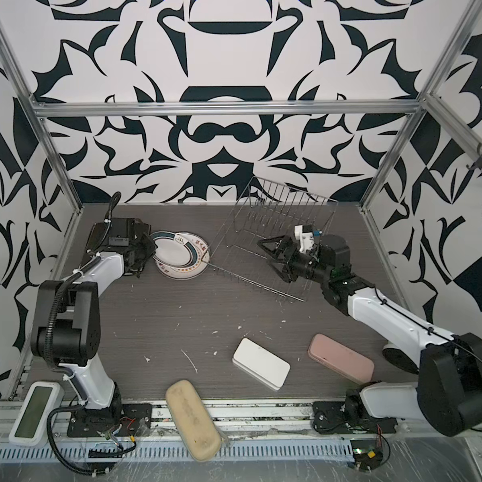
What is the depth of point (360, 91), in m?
0.948
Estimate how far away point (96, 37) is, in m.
0.823
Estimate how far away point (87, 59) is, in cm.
86.2
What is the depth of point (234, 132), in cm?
104.0
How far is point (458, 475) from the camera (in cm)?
68.4
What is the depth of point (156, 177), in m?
1.182
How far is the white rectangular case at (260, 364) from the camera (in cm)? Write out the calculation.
True size ≈ 8.0 cm
Opposite edges: (252, 377), (268, 350)
Apparent size = √((268 - 252)² + (377 - 350)²) = 31 px
Focal length ≈ 300 px
Distance = focal length × true size / apparent size = 300 × 8.0 / 31 = 77.4 cm
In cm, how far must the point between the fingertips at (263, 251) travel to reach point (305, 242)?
11.5
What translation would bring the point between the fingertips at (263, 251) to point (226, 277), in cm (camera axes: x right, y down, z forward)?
-9.3, 9.3, 15.2
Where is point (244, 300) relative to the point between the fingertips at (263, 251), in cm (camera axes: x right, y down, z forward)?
-3.7, 16.3, 14.0
